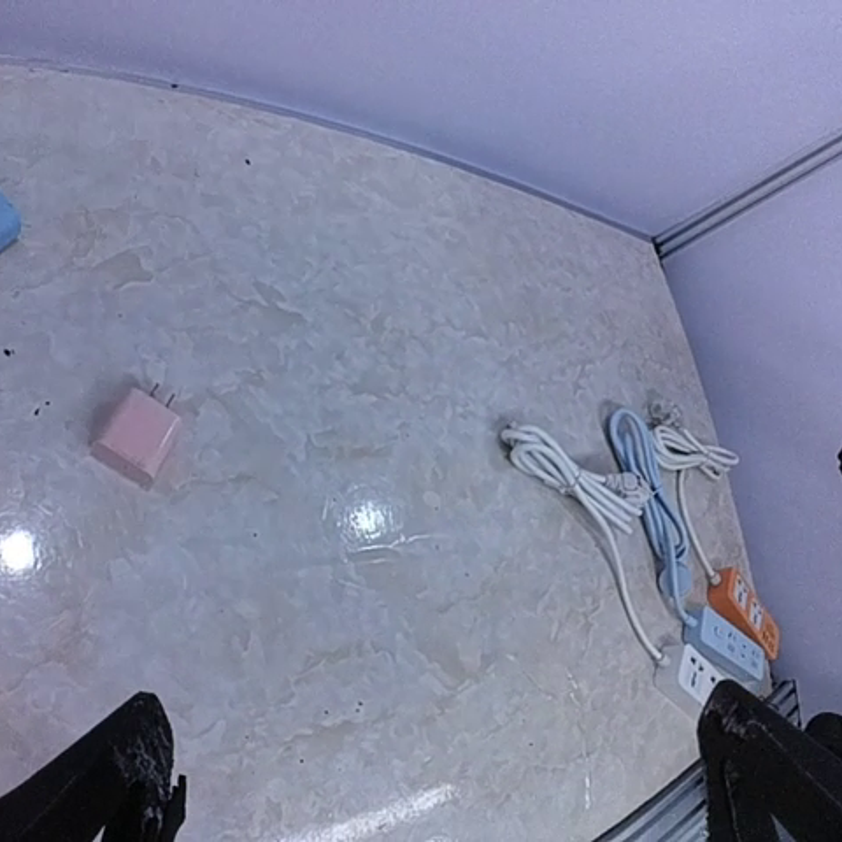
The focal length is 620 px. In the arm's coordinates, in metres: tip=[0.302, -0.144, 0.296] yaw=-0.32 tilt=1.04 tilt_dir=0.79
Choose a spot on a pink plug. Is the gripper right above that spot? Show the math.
Pink plug: pixel (134, 446)
Going straight down, the gripper lands at: (130, 686)
Error right in the image: about -0.017 m
Error up in the image: about 0.134 m
Image right, in the arm's axes = (cos(yaw), sin(yaw)) = (cos(-0.32), sin(-0.32)) = (0.949, -0.315)
Image up, in the arm's axes = (-sin(yaw), cos(yaw)) = (0.315, 0.949)
Move = error right * image right + error up * image up = -0.017 * (0.949, -0.315) + 0.134 * (0.315, 0.949) = (0.026, 0.133) m
New position = tip + move = (0.302, -0.144) + (0.026, 0.133) = (0.328, -0.011) m
Distance to move = sqrt(0.026^2 + 0.133^2) = 0.136 m
Lined up (within 0.02 m)? 0.136 >= 0.02, so no
